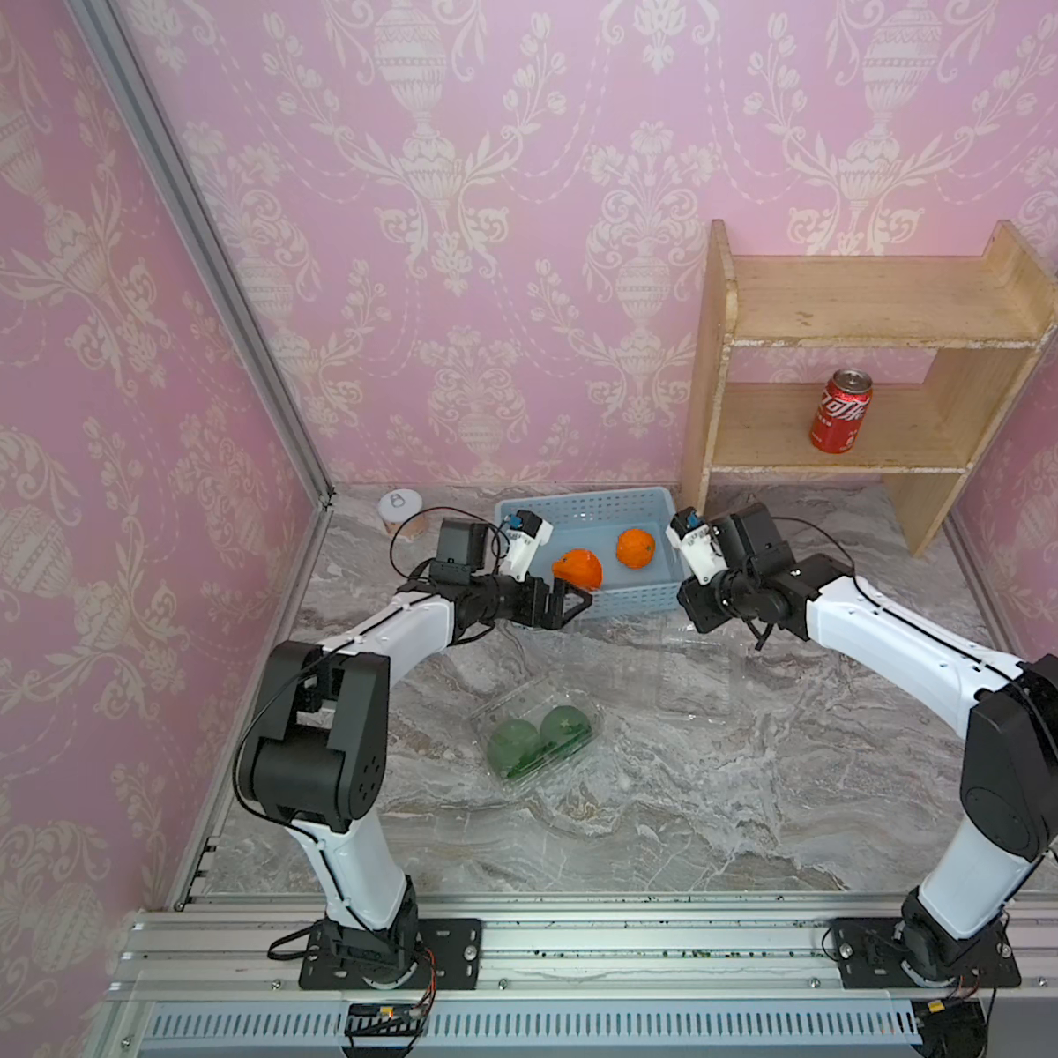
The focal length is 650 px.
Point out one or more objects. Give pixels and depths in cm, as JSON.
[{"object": "wooden two-tier shelf", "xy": [927, 439], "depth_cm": 99.8}, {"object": "red cola can on shelf", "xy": [836, 429], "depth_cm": 95.0}]
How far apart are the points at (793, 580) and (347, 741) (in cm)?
42.6
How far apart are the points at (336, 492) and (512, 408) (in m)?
0.405
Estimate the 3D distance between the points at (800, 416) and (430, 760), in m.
0.754
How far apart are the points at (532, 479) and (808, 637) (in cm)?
73.2
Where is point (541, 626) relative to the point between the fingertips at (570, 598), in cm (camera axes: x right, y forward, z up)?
-3.3, -9.0, -3.0
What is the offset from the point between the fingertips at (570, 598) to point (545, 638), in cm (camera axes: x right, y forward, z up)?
-4.4, 8.7, -7.0
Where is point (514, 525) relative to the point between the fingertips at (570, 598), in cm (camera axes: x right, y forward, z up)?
-7.1, -7.1, 10.1
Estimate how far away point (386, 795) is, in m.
0.874
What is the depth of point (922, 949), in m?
0.662
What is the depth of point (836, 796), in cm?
87.2
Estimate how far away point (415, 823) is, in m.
0.852
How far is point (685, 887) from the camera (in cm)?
80.4
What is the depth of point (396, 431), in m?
1.168
